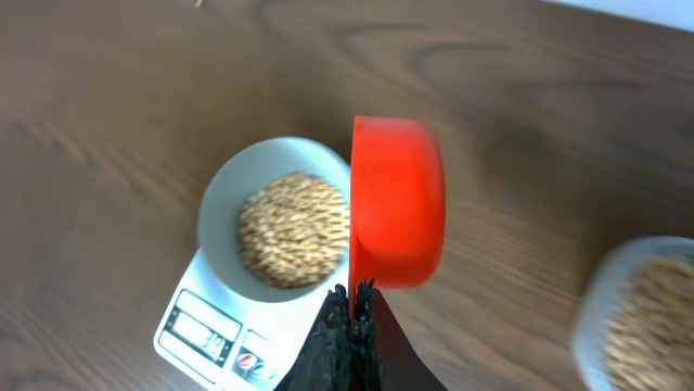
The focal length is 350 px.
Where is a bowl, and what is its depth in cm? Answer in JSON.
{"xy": [280, 156], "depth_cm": 27.7}
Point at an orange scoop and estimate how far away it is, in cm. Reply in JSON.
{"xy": [398, 186], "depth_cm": 10.2}
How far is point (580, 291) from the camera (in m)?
0.276
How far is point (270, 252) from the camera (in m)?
0.276
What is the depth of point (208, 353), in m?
0.298
